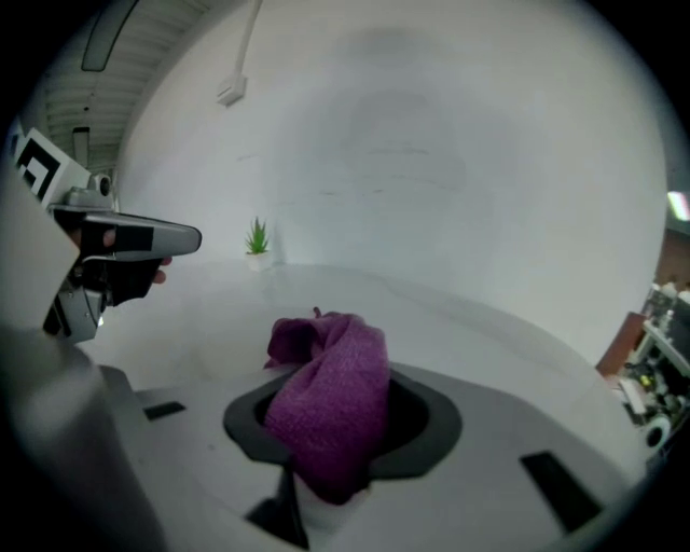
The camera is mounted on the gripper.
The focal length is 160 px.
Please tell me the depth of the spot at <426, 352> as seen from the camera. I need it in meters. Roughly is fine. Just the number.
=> 0.16
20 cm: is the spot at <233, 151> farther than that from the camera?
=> yes
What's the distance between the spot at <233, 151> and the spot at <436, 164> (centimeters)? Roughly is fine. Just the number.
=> 55
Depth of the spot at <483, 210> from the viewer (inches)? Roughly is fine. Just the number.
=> 10
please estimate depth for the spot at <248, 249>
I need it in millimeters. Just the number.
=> 455
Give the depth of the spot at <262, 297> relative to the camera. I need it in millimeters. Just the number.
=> 271
